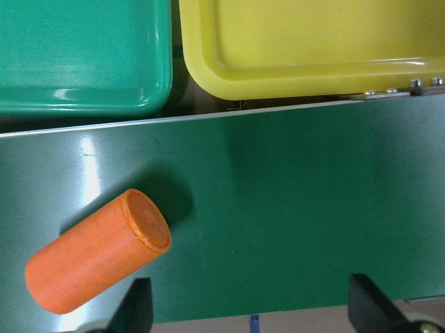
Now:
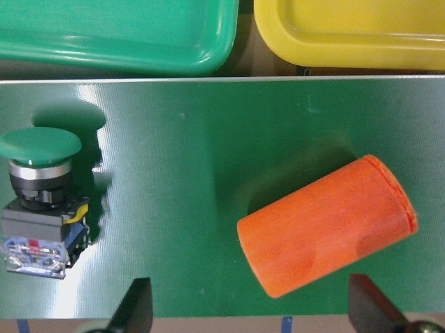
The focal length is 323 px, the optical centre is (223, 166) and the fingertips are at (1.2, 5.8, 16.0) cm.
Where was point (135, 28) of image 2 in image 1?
[90, 77]
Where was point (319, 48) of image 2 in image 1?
[243, 84]
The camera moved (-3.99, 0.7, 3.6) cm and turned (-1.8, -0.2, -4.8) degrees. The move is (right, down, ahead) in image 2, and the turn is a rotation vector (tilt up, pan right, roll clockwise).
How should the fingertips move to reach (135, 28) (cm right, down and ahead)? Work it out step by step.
Same point in image 1: (90, 77)
Lens distortion: small
Corrected for the turn = (90, 77) rotated by (1.8, 0.2, 4.8) degrees = (98, 55)
Parallax in x = 98 - 135 = -37 px
Pixels from centre = 98 - 223 = -125 px
Depth = (focal length * move right - pixels from centre * move ahead) / parallax = (323 * (-3.99) - (-125) * 3.6) / (-37) = (-1288.77 - (-450)) / (-37) = -838.77 / (-37) = 22.7 cm
Right of the camera = (x - centre x) * depth / focal length = (135 - 223) * 22.7 / 323 = -6.2 cm
Down from the camera = (y - centre y) * depth / focal length = (28 - 166) * 22.7 / 323 = -9.7 cm
Offset = (right, down, depth) - fingertips = (-6.2, -9.7, 22.7) - (1.2, 5.8, 16.0) = (-7.4, -15.5, 6.7) cm
Would closing now pinch that exact spot? no
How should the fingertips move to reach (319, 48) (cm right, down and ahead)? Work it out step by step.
Same point in image 1: (243, 84)
Lens distortion: small
Corrected for the turn = (243, 84) rotated by (1.8, 0.2, 4.8) degrees = (252, 75)
Parallax in x = 252 - 319 = -67 px
Pixels from centre = 252 - 223 = 29 px
Depth = (focal length * move right - pixels from centre * move ahead) / parallax = (323 * (-3.99) - 29 * 3.6) / (-67) = (-1288.77 - 104.4) / (-67) = -1393.17 / (-67) = 20.8 cm
Right of the camera = (x - centre x) * depth / focal length = (319 - 223) * 20.8 / 323 = 6.2 cm
Down from the camera = (y - centre y) * depth / focal length = (48 - 166) * 20.8 / 323 = -7.6 cm
Offset = (right, down, depth) - fingertips = (6.2, -7.6, 20.8) - (1.2, 5.8, 16.0) = (5.0, -13.4, 4.8) cm
Would closing now pinch that exact spot? no
